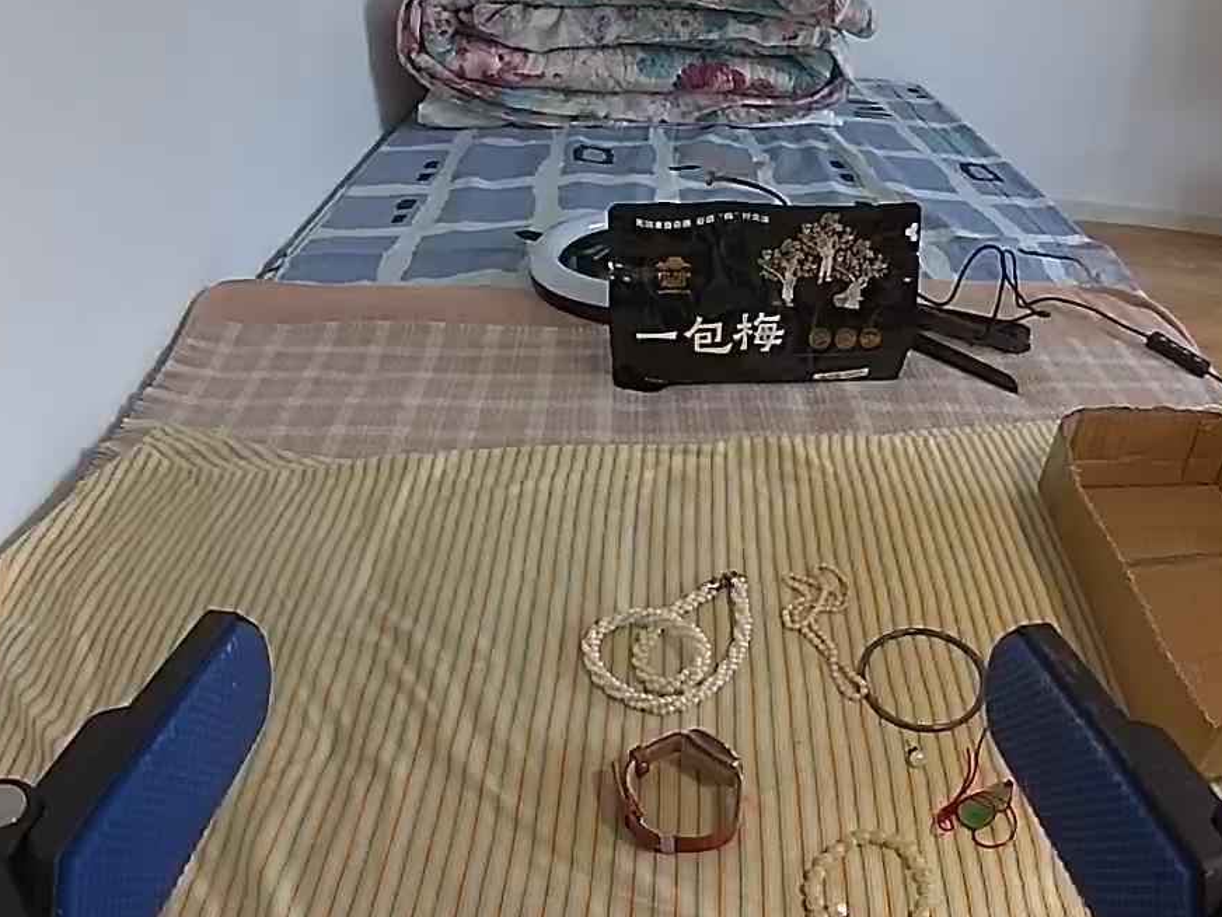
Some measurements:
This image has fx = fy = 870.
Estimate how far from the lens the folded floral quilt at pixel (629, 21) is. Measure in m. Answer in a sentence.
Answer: The estimated depth of the folded floral quilt at pixel (629, 21) from the camera is 1.256m.
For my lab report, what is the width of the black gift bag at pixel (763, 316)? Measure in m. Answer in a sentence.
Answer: The true width of the black gift bag at pixel (763, 316) is 0.138m.
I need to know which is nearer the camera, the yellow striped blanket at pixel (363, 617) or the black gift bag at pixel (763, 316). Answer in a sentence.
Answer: Looking at the yellow striped blanket at pixel (363, 617) and the black gift bag at pixel (763, 316), the camera sits closer to the yellow striped blanket.
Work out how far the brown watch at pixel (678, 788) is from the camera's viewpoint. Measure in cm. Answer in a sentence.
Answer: The distance between the lens and the brown watch at pixel (678, 788) is 37.2cm.
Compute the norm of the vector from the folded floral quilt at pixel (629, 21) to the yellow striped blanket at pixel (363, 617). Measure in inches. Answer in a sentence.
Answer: Measured in 3D, the distance from the folded floral quilt at pixel (629, 21) to the yellow striped blanket at pixel (363, 617) is 41.9in.
